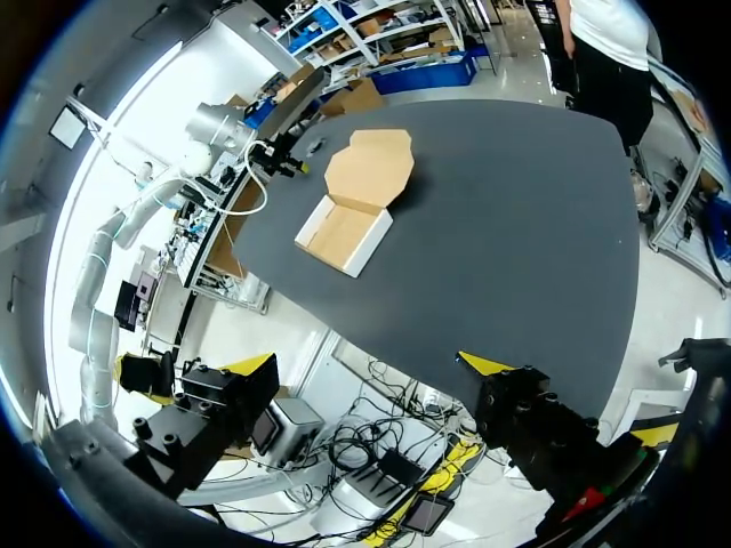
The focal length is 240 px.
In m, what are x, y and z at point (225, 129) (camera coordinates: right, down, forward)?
(-0.386, -0.394, 0.481)

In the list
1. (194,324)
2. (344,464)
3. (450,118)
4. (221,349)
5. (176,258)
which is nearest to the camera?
(450,118)

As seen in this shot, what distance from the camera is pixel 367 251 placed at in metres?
0.465

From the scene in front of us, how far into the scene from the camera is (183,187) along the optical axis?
113.8 cm

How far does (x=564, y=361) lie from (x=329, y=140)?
923mm

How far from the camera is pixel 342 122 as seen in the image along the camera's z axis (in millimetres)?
806

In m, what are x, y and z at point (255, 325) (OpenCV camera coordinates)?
(-0.967, 0.442, 1.877)

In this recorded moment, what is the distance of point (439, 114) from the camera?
541mm

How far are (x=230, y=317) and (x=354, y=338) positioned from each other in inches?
88.66

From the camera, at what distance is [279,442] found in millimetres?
922

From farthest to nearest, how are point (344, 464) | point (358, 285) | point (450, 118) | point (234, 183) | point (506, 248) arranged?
point (234, 183) > point (344, 464) > point (450, 118) > point (358, 285) > point (506, 248)

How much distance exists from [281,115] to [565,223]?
7.572 feet

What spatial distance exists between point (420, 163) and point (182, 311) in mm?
3797

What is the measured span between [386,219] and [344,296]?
17.3 cm

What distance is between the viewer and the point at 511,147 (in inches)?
15.39

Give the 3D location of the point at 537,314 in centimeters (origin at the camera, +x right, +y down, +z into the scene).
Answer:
(24.3, 5.7, 27.9)

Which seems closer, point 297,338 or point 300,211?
point 300,211

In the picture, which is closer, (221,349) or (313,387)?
(313,387)

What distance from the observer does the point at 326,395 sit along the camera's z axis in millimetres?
1165

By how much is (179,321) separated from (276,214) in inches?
133.54

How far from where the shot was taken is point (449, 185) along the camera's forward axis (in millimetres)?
440

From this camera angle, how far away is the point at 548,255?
0.969 ft
